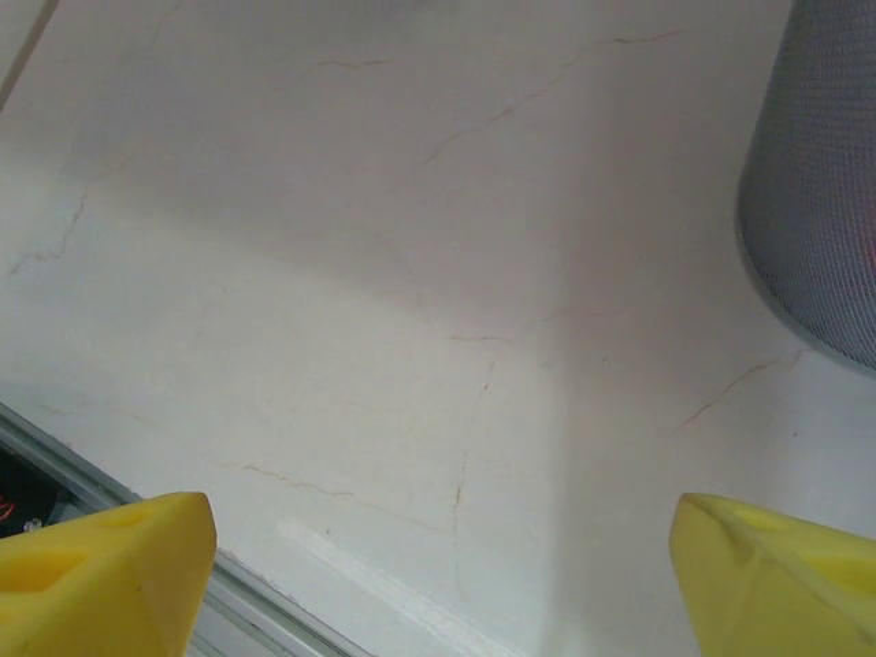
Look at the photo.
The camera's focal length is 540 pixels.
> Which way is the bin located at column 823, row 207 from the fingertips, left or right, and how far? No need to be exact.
16 cm to the right
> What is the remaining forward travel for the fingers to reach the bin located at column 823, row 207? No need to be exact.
16 cm
